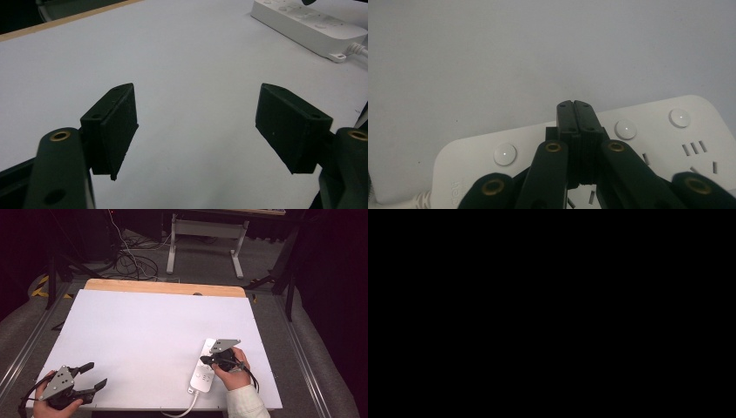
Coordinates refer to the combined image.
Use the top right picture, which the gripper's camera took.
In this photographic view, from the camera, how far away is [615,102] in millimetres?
178

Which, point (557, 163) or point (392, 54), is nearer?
point (557, 163)

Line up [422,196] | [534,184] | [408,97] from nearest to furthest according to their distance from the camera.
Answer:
[534,184] → [422,196] → [408,97]

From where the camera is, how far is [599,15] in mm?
227

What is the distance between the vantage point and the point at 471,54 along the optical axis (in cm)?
19.9

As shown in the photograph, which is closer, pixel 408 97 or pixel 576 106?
pixel 576 106

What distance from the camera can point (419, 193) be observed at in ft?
0.467

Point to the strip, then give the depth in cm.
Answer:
(653,131), 13.3 cm

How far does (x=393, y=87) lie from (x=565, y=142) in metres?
0.193

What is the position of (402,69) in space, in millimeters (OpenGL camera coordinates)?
(-151, 35, -190)

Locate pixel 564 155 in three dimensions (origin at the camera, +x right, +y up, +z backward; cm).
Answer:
(0.4, -1.7, -6.5)

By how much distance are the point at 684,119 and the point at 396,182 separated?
0.222 metres

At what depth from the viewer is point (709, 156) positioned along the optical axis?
126mm

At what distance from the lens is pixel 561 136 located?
75 millimetres

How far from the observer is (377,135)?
0.161m

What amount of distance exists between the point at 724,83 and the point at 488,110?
23.4cm

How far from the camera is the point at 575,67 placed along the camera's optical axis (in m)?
0.194

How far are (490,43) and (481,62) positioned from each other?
1.00 inches
